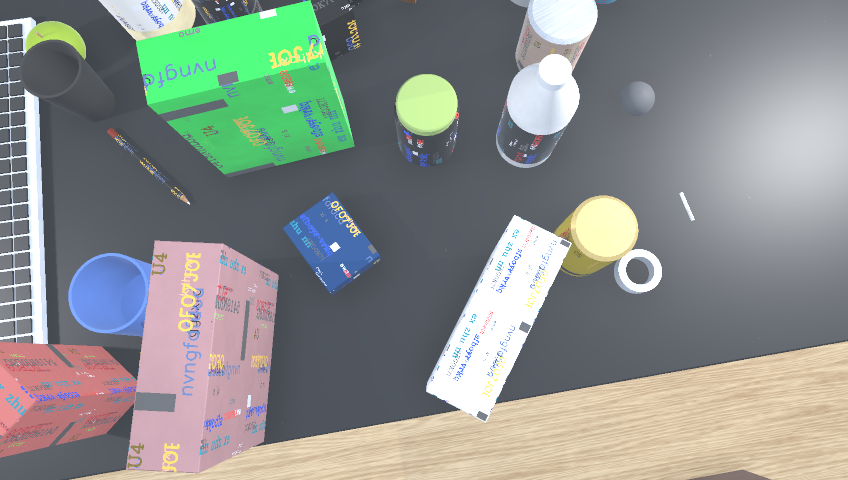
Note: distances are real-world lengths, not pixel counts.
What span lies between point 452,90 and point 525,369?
316 mm

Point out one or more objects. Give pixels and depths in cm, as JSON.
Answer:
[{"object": "bottle", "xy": [537, 111], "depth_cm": 62.5}, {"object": "pen", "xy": [147, 165], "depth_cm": 76.5}]

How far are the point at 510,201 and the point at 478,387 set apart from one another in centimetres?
29.3

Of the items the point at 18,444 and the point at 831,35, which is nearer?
the point at 18,444

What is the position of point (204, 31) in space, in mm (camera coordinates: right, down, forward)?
(-190, -180, 560)

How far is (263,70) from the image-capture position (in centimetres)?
55.3

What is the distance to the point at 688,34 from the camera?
2.620ft

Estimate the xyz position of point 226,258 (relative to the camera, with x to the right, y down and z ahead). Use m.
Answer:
(-0.169, 0.016, 0.556)

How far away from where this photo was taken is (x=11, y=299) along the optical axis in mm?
728

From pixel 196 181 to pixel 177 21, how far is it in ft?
0.632

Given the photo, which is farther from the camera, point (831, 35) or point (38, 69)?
point (831, 35)

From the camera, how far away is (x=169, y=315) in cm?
53.4

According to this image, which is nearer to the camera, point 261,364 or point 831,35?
point 261,364

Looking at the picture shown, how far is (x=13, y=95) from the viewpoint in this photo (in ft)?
2.540

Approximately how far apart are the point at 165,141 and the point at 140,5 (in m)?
0.154

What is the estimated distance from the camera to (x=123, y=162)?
77.4 centimetres

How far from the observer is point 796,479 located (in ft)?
4.466

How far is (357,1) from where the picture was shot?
0.796 meters
